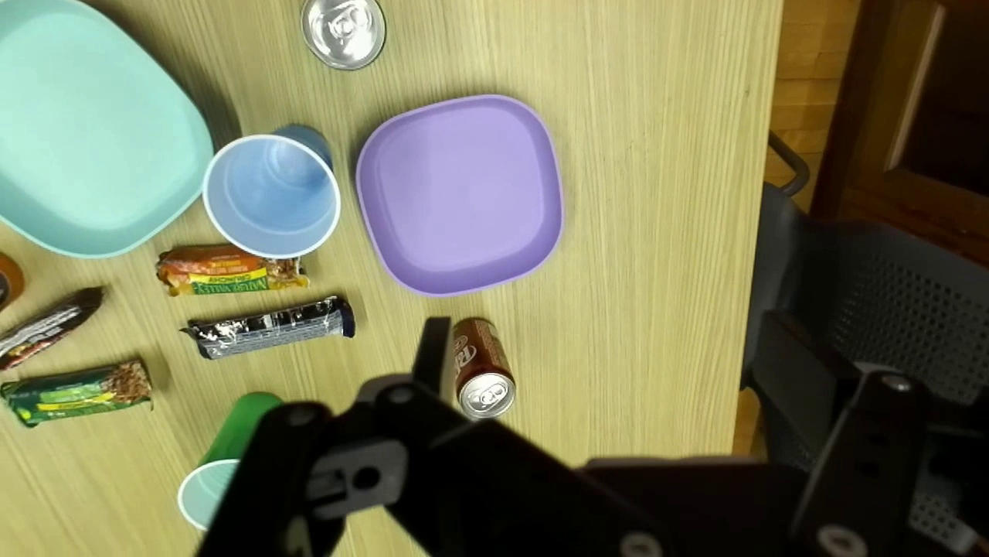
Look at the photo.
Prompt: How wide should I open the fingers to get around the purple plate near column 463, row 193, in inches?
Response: Roughly 7.4 inches.

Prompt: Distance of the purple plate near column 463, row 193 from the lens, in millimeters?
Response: It's 546 millimeters away.

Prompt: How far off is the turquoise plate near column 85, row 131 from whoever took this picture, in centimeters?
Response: 46.9 centimeters.

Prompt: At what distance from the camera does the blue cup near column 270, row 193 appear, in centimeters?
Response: About 47.1 centimeters.

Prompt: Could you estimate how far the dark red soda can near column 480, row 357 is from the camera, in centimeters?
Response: The camera is 55.4 centimeters from the dark red soda can near column 480, row 357.

